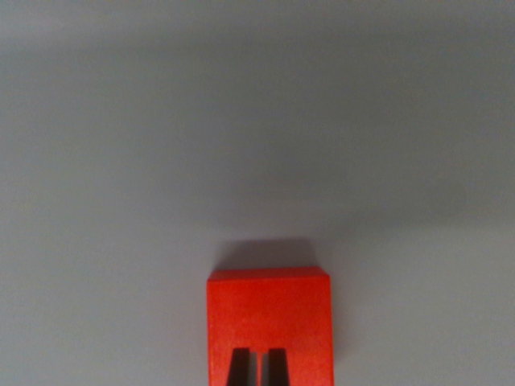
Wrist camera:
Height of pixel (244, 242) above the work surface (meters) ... 0.000
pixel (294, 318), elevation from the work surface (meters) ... 0.020
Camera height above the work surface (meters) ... 0.191
